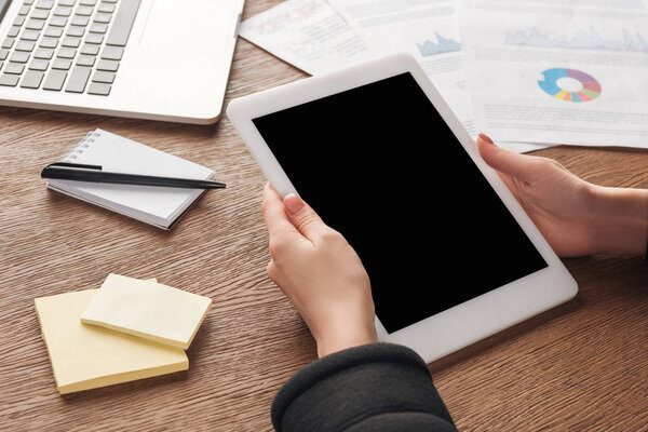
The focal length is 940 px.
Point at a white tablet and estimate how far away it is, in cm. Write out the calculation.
Position in the image: (405, 200)
Edges: (292, 83), (522, 320)
Size in the image = √((522 - 292)² + (320 - 83)²) = 330 px
True size ≈ 23.1 cm
Distance from the camera = focal length × true size / size in the image = 940 × 23.1 / 330 = 65.8 cm
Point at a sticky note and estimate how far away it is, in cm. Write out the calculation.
Position in the image: (97, 348)
Edges: (40, 324), (184, 369)
Size in the image = √((184 - 40)² + (369 - 324)²) = 151 px
True size ≈ 9.6 cm
Distance from the camera = focal length × true size / size in the image = 940 × 9.6 / 151 = 59.8 cm
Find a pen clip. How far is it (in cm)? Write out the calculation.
Position in the image: (69, 167)
Edges: (43, 169), (100, 166)
Size in the image = √((100 - 43)² + (169 - 166)²) = 57 px
True size ≈ 4.2 cm
Distance from the camera = focal length × true size / size in the image = 940 × 4.2 / 57 = 69.3 cm
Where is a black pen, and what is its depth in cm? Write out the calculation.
Position in the image: (121, 177)
Edges: (43, 169), (223, 186)
Size in the image = √((223 - 43)² + (186 - 169)²) = 181 px
True size ≈ 13.1 cm
Distance from the camera = focal length × true size / size in the image = 940 × 13.1 / 181 = 68.0 cm
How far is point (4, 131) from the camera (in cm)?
72.6
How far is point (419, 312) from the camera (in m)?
0.624
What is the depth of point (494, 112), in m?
0.798
